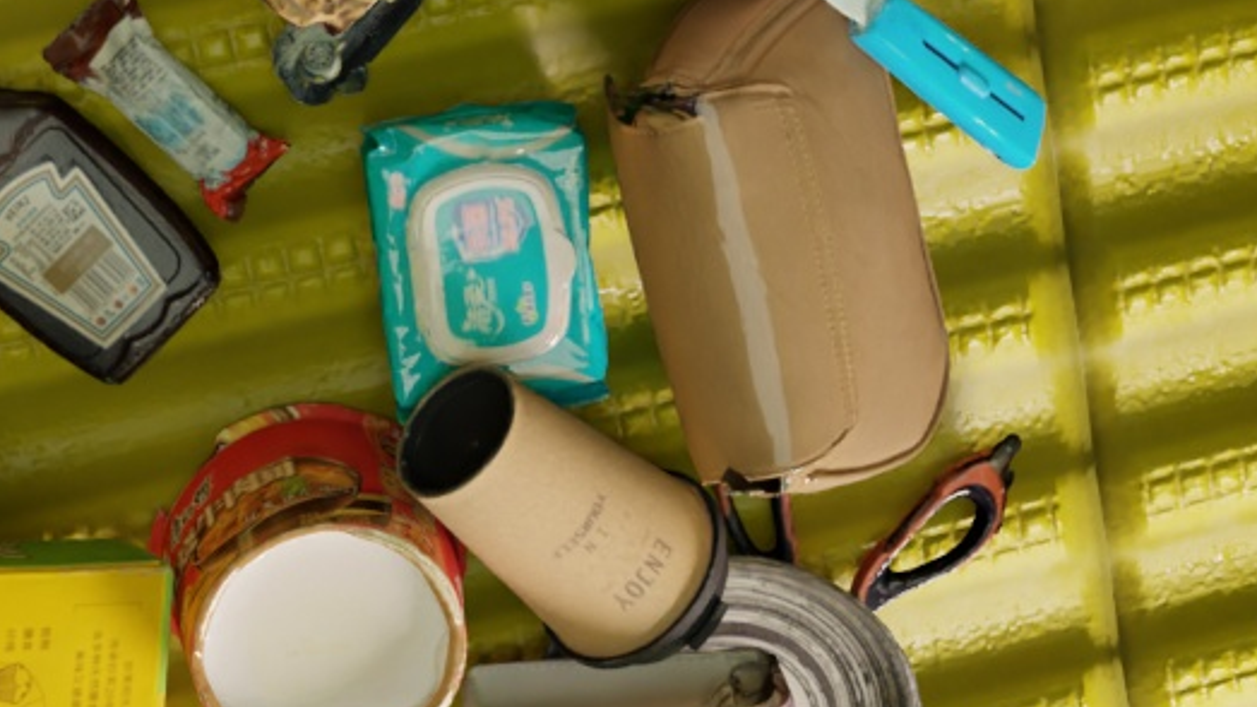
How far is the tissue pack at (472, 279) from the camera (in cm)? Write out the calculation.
Edges: (528, 102), (563, 406)
Actual span across the view ≈ 12.7 cm
Span in pixels = √((563 − 528)² + (406 − 102)²) = 306 px
Focal length ≈ 2210 px
Depth = focal length × actual span / span in pixels = 2210 × 12.7 / 306 = 91.7 cm
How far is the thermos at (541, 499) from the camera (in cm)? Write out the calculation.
Edges: (404, 425), (700, 598)
Actual span across the view ≈ 14.1 cm
Span in pixels = √((700 − 404)² + (598 − 425)²) = 343 px
Depth = focal length × actual span / span in pixels = 2210 × 14.1 / 343 = 90.8 cm
